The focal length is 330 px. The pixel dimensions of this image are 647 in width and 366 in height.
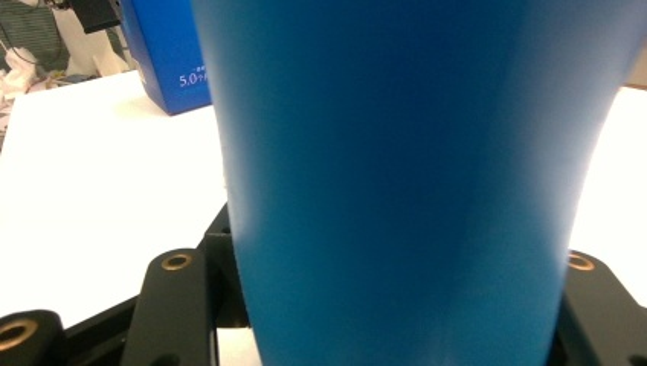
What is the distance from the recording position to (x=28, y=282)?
0.642 feet

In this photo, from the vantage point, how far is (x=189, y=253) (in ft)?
0.283

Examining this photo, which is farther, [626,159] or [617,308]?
[626,159]

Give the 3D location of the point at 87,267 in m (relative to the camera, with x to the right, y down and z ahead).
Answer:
(-0.144, 0.052, 0.202)

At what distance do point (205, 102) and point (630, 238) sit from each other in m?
0.403

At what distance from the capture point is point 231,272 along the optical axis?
0.290 ft

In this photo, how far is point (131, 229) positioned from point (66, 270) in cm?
4.2

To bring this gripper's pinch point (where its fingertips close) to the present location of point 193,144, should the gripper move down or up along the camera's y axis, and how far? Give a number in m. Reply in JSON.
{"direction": "up", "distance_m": 0.044}

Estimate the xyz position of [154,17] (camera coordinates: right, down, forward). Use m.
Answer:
(-0.174, -0.171, 0.341)

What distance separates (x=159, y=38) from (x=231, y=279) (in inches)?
13.85

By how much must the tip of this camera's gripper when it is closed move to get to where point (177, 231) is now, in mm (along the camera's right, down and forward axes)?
(-106, 26, 109)

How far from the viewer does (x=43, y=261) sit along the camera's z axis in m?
0.209

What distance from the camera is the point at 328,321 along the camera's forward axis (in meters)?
0.061

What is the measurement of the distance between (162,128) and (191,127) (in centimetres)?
3.3

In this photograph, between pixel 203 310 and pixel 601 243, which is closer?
pixel 203 310

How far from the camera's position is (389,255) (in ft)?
0.173

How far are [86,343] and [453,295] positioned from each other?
77mm

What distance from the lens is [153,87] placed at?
391 mm

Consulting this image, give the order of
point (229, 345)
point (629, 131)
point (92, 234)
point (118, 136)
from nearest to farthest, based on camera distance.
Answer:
point (229, 345)
point (92, 234)
point (629, 131)
point (118, 136)

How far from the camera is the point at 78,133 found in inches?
14.48

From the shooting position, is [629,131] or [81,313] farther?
[629,131]

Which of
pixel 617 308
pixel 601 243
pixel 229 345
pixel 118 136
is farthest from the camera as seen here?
pixel 118 136

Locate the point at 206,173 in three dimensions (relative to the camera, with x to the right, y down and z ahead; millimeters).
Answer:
(-97, -8, 277)

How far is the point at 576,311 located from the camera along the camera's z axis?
65 mm

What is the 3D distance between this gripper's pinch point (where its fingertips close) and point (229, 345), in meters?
0.097

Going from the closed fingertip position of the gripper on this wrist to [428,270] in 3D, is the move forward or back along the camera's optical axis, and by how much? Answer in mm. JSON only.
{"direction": "back", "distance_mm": 59}
